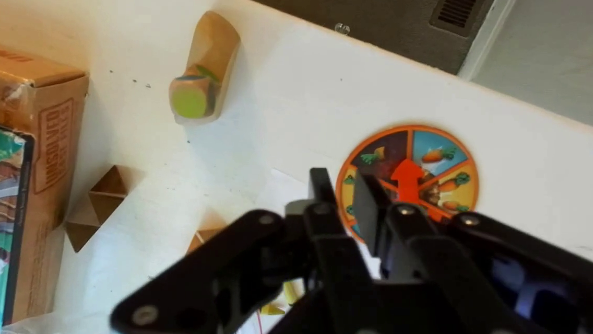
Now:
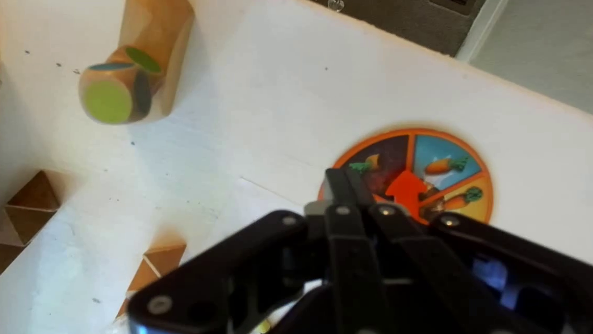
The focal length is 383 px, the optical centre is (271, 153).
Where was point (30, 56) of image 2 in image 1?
[113, 74]
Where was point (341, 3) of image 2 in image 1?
[347, 28]
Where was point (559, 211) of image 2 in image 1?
[534, 192]
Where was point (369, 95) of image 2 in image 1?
[376, 100]
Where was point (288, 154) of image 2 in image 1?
[312, 148]
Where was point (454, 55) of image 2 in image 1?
[455, 73]
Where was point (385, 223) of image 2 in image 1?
on the gripper
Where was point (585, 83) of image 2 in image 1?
[578, 97]
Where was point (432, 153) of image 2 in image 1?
[427, 145]
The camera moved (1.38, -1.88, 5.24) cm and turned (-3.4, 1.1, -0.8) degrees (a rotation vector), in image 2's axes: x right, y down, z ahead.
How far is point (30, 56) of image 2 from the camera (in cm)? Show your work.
Same point in image 1: (113, 74)
Lens distortion: small
Corrected for the turn = (113, 74) rotated by (3.4, -1.1, 0.8) degrees = (103, 47)
Disparity in x = 103 - 30 = 73 px
Pixels from centre = 103 - 271 = -168 px
Depth = (focal length · move right - pixels from centre · move ahead) / disparity = (383 · 1.38 - (-168) · 5.24) / 73 = (528.54 - (-880.32)) / 73 = 1408.86 / 73 = 19.3 cm
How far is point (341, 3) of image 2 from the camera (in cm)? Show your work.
Same point in image 1: (347, 28)
Lens distortion: small
Corrected for the turn = (347, 28) rotated by (3.4, -1.1, 0.8) degrees = (343, 4)
Disparity in x = 343 - 341 = 2 px, too small to triangulate
Estimated depth ≈ 115.0 cm
